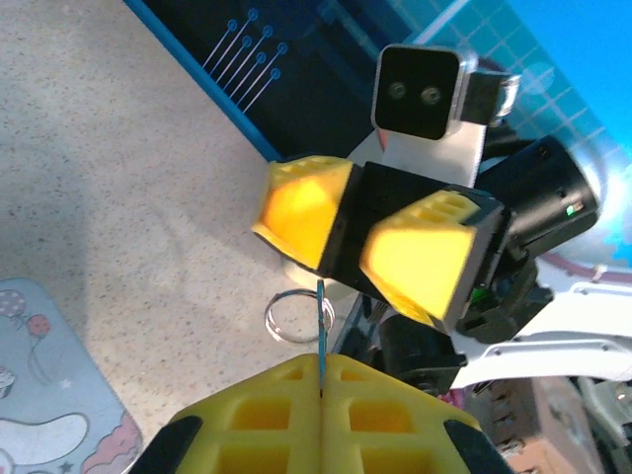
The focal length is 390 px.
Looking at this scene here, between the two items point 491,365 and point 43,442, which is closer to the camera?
point 43,442

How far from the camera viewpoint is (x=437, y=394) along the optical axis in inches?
14.77

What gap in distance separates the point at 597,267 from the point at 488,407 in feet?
1.494

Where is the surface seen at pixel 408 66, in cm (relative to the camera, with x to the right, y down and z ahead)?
(4.5, -8.3, 18.6)

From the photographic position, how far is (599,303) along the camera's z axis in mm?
313

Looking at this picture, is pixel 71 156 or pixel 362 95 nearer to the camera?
pixel 71 156

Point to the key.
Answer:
[321, 324]

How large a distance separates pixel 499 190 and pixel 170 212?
34.4cm

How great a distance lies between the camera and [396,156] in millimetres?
208

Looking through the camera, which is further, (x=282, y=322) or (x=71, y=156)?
(x=282, y=322)

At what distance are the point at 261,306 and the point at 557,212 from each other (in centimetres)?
32.2

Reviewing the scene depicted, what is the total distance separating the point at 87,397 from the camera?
21.3 cm

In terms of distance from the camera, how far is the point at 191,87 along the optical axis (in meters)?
0.621

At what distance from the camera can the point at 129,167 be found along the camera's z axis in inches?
17.06

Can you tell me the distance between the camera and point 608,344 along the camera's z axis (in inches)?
13.91

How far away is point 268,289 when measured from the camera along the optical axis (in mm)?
479

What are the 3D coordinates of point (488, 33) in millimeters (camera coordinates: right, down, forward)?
(244, -288, 539)

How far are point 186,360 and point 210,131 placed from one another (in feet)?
1.198
